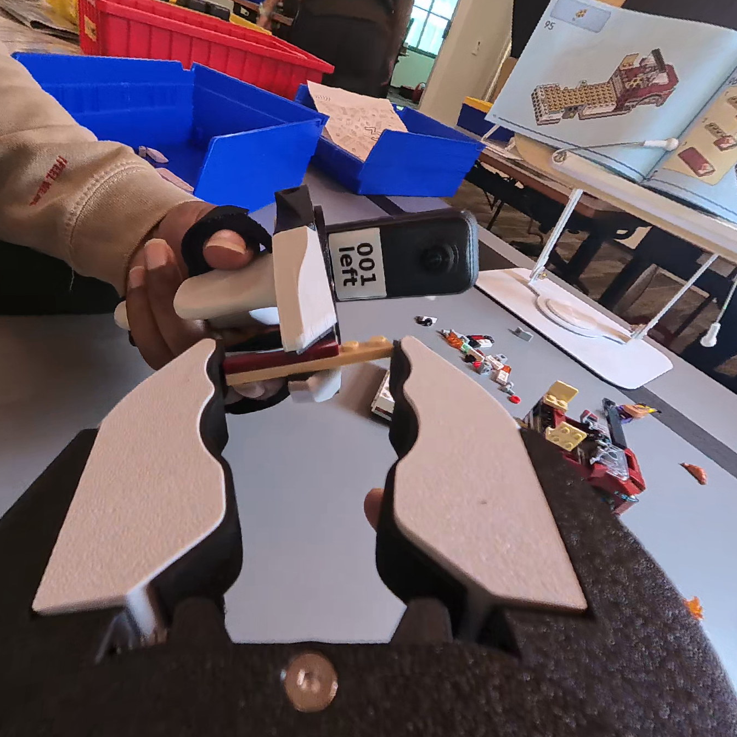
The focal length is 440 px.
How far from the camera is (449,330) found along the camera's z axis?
45.3 cm

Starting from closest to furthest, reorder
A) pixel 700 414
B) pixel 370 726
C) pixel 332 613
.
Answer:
pixel 370 726
pixel 332 613
pixel 700 414

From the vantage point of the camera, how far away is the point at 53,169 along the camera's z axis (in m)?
0.236

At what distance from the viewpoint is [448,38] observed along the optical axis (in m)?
4.543

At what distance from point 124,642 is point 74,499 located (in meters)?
0.026

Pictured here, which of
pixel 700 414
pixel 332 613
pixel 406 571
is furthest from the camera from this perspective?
pixel 700 414

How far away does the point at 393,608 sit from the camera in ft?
0.714

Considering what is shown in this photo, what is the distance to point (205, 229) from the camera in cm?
16.1

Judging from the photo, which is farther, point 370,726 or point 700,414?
point 700,414

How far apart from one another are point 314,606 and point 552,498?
0.161 meters

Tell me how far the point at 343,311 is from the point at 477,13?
5.408m

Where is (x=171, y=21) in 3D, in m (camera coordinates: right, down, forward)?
(-0.304, -0.528, 0.641)

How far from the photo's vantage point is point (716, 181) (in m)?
0.428

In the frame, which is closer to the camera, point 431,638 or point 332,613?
point 431,638

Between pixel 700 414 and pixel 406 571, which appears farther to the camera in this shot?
pixel 700 414

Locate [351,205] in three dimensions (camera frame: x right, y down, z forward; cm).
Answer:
(-3.1, -24.2, 66.3)

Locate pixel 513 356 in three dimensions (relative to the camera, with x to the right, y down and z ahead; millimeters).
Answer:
(139, -11, 465)

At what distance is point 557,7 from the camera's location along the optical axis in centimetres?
48.8

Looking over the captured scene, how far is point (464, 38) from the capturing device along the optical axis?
459.8cm

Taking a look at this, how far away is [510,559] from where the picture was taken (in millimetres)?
70

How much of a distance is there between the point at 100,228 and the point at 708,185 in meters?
0.491

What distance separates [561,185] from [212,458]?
2152 mm

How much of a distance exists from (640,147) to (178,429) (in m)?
0.517
